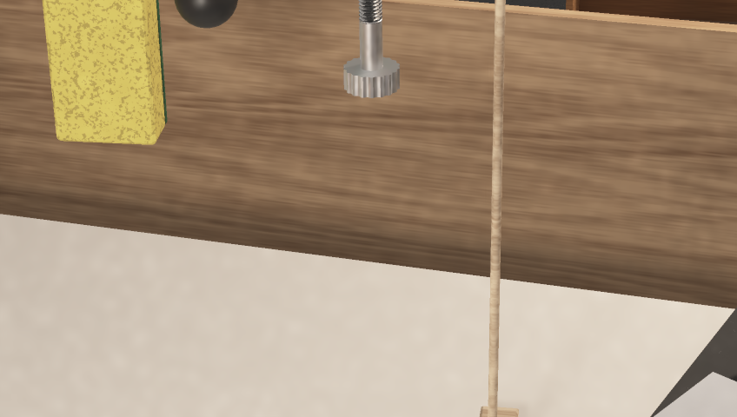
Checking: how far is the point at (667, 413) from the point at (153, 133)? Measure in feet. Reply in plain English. In the real scene, the point at (667, 413) and the point at (153, 133) are separated by 1.4 ft, point to point.
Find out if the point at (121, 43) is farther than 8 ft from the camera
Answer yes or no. no
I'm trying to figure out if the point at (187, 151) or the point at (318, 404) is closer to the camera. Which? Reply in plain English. Of the point at (187, 151) and the point at (318, 404), the camera is closer to the point at (318, 404).
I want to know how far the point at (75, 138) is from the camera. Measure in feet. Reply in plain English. Along the camera's viewing axis, the point at (75, 138) is 4.0 ft out.
